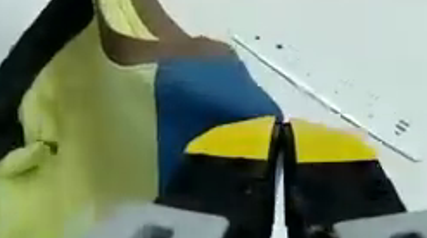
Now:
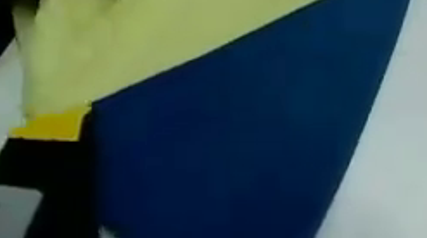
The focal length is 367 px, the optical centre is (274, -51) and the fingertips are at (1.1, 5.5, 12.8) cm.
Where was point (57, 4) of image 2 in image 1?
[8, 208]
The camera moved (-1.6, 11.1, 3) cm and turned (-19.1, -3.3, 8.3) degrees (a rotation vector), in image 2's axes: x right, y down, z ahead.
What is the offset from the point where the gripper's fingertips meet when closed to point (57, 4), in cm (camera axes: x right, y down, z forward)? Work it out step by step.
Same point in image 1: (8, 208)
Lens distortion: too large to triangulate
Depth by eye ≈ 19.3 cm
Right of the camera ≈ -13.2 cm
Down from the camera ≈ 3.3 cm
From the fingertips = (right, down, depth) - fingertips = (-13.2, 3.3, 19.3) - (1.1, 5.5, 12.8) = (-14.3, -2.2, 6.5) cm
Between the fingers? no
